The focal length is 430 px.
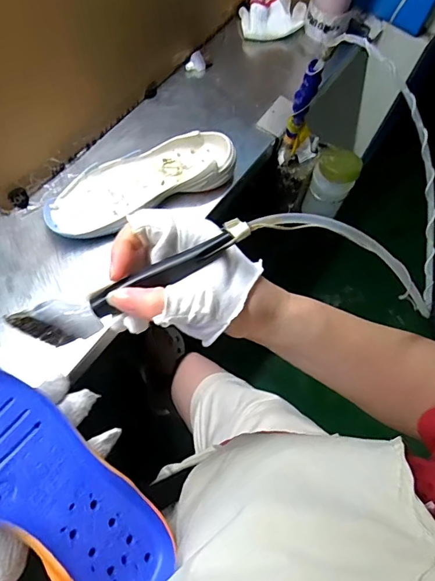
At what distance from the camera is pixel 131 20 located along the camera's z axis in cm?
64.8

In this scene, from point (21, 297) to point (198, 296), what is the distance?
0.380 m

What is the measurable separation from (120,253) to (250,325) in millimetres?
97

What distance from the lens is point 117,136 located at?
0.690 metres

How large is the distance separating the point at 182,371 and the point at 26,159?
1.356 ft

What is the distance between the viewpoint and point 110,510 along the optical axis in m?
0.335

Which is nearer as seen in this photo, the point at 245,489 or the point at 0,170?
the point at 245,489

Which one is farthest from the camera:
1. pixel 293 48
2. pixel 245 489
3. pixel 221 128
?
pixel 293 48

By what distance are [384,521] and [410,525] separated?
0.012 metres

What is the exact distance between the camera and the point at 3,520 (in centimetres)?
28.7

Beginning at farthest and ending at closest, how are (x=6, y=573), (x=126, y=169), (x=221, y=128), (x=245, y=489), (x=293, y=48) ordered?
(x=293, y=48)
(x=221, y=128)
(x=126, y=169)
(x=6, y=573)
(x=245, y=489)

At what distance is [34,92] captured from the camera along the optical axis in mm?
561

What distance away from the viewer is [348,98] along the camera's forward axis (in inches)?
41.19

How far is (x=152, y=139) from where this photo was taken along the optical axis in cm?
69.4

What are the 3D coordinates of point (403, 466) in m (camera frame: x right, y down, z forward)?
(0.092, 0.087, 0.214)

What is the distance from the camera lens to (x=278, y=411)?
1.986 ft

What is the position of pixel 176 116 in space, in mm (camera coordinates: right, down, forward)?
(-68, -291, 723)

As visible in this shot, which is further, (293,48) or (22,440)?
(293,48)

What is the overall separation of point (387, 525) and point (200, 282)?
0.160 metres

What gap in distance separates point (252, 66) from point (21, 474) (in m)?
0.815

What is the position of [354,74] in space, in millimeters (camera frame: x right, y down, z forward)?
(316, -498, 1000)

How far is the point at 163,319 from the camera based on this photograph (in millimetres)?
260

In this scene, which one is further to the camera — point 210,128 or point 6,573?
point 210,128
